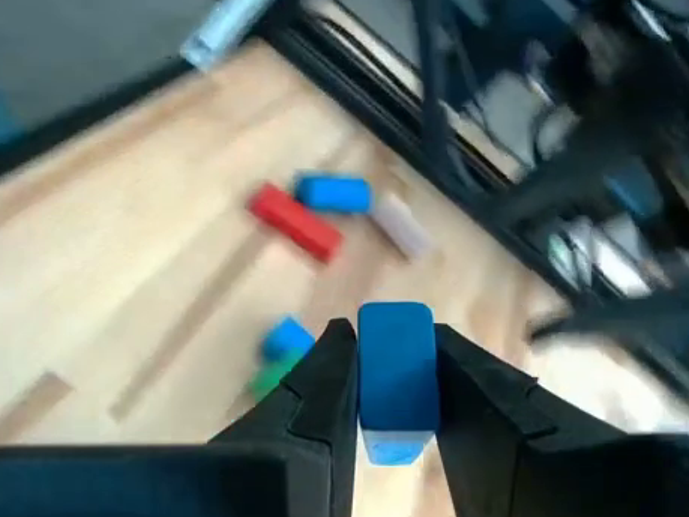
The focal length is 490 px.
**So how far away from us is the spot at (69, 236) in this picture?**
28.5 cm

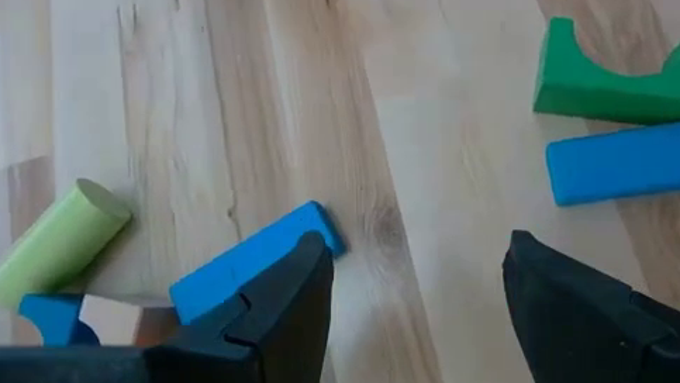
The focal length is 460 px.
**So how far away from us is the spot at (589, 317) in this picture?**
6.7 cm

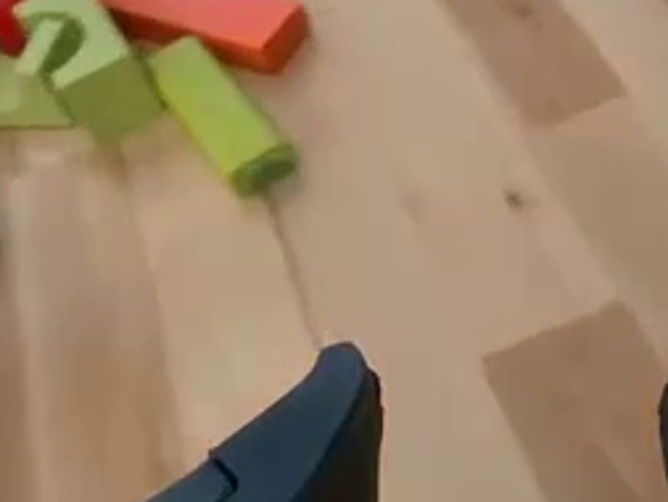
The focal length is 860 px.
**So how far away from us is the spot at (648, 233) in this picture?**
25.8 cm

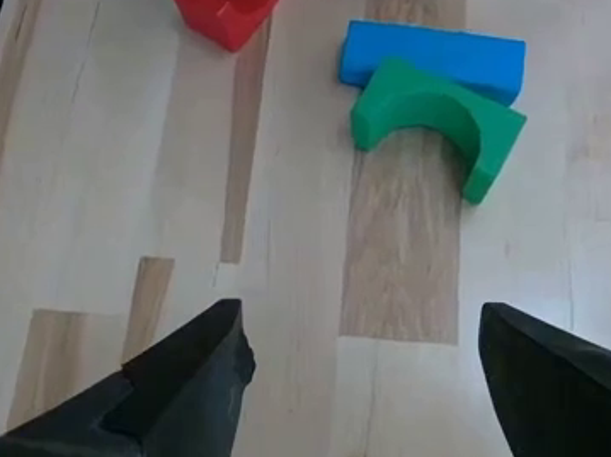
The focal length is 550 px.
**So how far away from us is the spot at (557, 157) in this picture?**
22.8 cm

